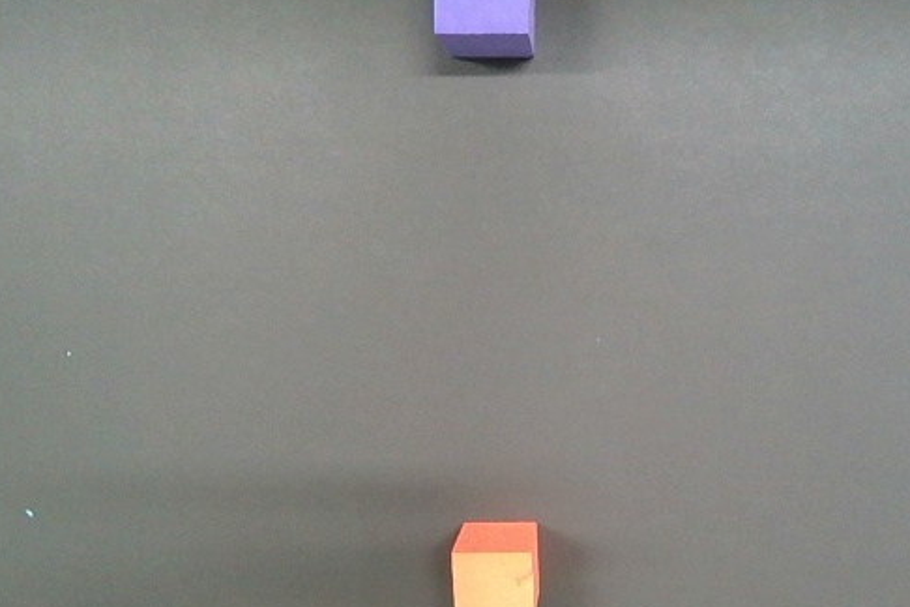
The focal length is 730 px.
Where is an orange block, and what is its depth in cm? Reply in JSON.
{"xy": [493, 559], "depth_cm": 53.7}
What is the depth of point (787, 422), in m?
0.55
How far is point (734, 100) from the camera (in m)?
0.51
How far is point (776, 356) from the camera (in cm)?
54.3
